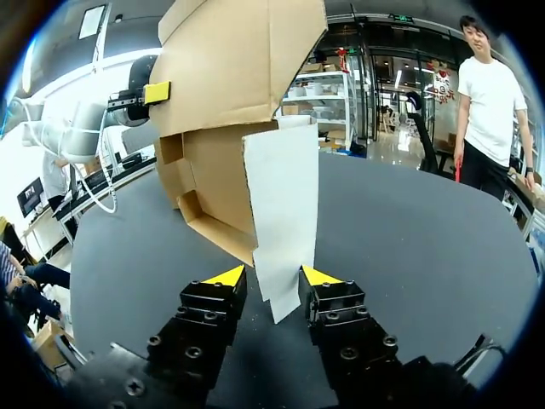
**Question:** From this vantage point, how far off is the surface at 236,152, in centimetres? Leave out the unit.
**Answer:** 17.3

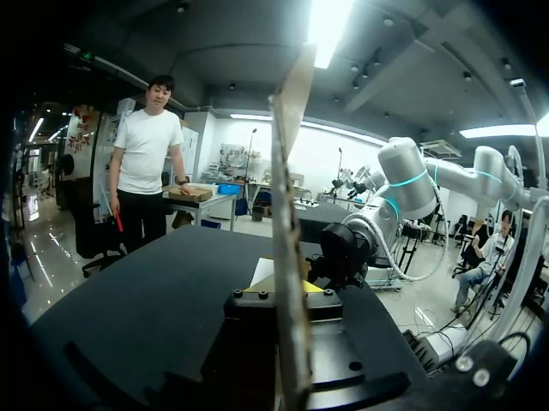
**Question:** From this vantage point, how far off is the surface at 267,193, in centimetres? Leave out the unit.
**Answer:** 427.8

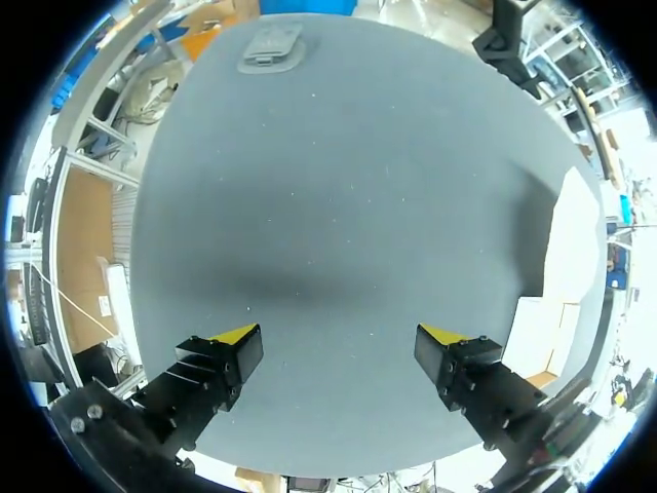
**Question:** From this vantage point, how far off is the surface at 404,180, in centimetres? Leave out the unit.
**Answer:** 19.2

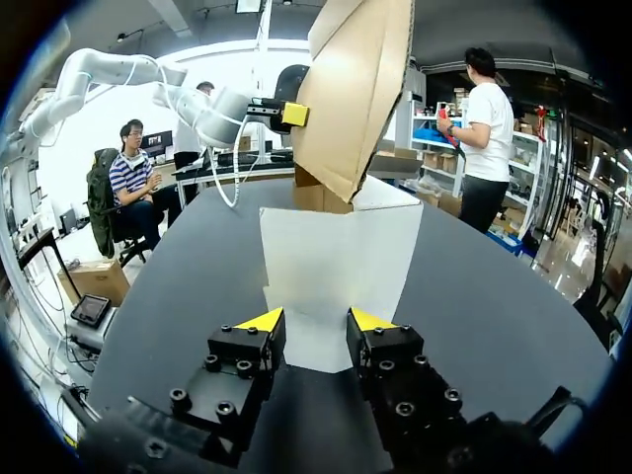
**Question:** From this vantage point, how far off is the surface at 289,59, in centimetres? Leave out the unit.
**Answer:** 225.2

